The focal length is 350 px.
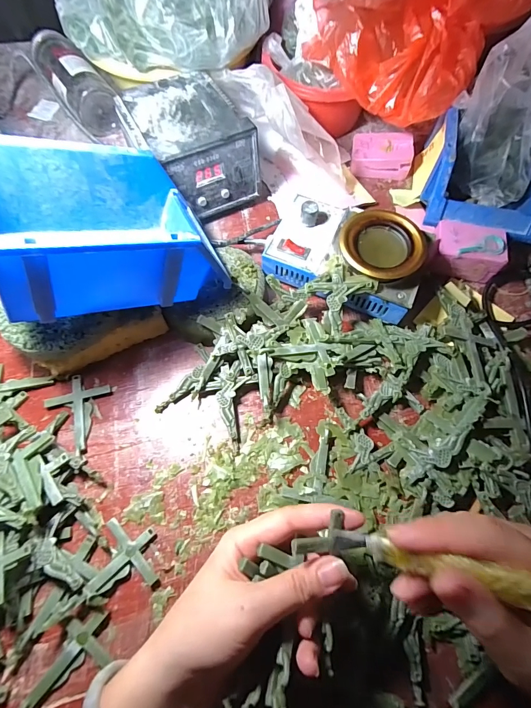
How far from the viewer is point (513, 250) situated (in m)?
0.402

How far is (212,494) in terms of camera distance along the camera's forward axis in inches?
11.62

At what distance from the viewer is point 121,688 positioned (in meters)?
0.196

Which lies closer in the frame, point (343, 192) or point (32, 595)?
point (32, 595)

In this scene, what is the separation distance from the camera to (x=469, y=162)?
373 mm

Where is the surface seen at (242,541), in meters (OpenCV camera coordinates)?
(-0.015, 0.123, 0.230)

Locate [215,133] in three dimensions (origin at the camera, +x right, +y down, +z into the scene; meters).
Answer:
(-0.048, -0.214, 0.341)

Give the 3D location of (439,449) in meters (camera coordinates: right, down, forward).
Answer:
(0.144, 0.079, 0.291)

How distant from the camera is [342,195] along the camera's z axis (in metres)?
0.426

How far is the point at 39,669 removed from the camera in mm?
251

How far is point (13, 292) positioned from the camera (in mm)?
228

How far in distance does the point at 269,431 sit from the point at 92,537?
0.163 meters

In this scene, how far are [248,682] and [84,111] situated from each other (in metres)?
0.580

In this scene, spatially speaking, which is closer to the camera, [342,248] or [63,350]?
[63,350]

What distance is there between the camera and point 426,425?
312 millimetres

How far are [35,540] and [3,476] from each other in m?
0.054

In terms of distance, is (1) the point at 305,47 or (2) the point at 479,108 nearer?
(2) the point at 479,108

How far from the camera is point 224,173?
371 mm

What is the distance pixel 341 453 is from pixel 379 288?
15.4 centimetres

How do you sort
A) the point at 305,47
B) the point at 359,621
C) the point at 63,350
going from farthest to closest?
1. the point at 305,47
2. the point at 63,350
3. the point at 359,621

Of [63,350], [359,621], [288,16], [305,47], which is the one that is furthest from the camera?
[288,16]

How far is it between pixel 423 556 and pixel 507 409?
19.0cm

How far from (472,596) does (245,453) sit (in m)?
0.189
